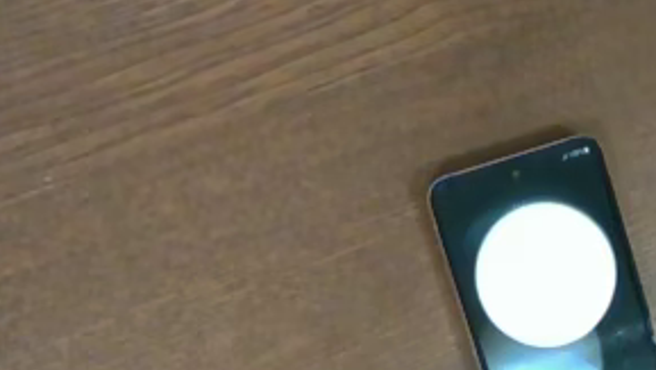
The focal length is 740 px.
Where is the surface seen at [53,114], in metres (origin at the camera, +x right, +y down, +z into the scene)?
(-0.098, -0.025, 0.290)

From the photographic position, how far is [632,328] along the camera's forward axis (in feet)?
0.896

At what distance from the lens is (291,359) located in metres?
0.281

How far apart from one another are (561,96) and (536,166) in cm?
3.2

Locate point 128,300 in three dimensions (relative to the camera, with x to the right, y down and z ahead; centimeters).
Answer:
(-7.2, 4.3, 28.4)

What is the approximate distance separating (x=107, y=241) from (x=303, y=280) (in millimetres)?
72

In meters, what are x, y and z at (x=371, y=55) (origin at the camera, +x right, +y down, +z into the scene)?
(0.017, -0.049, 0.289)

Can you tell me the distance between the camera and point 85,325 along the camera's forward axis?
0.284 m

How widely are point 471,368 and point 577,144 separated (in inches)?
3.83

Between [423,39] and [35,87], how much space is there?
14.3 cm

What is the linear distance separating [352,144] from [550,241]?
0.085 meters

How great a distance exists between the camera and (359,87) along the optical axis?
28.8 centimetres

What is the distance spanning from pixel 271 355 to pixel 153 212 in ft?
0.225

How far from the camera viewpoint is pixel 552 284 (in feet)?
0.900

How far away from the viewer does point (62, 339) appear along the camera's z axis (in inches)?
11.17

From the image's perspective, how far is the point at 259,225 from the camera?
0.285m

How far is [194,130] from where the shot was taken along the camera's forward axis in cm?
28.8

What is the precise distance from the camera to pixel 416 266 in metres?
0.283
